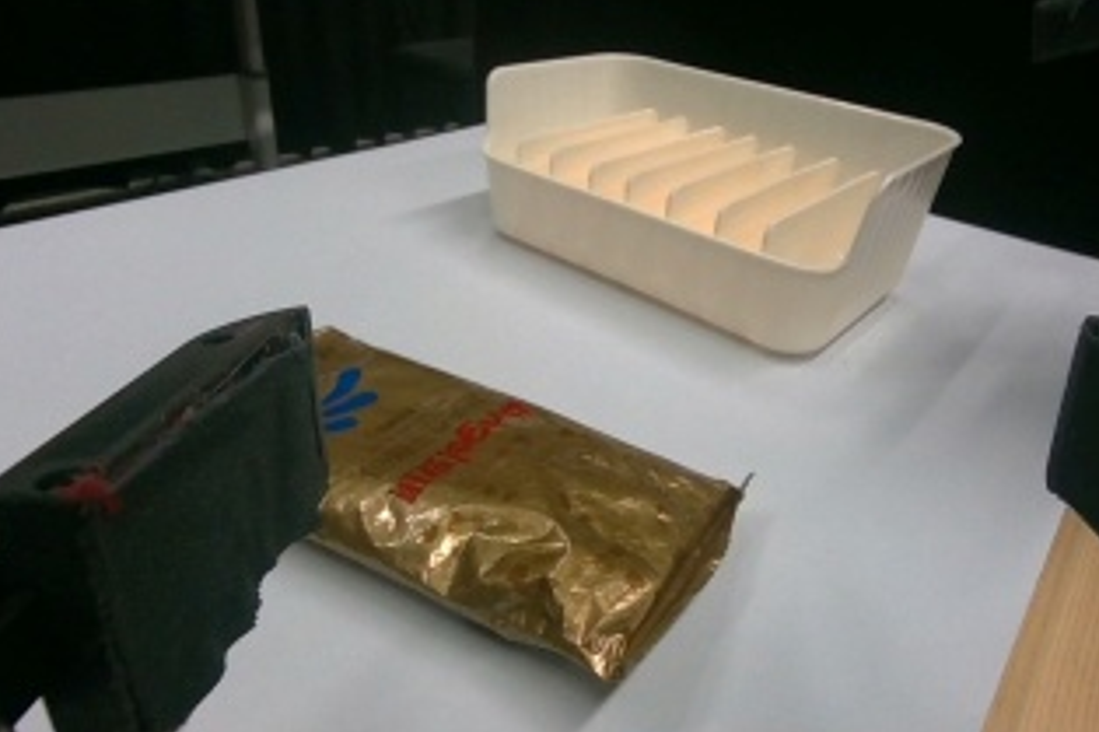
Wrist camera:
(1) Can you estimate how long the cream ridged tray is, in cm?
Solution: approximately 24.1 cm
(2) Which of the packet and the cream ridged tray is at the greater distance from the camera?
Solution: the cream ridged tray
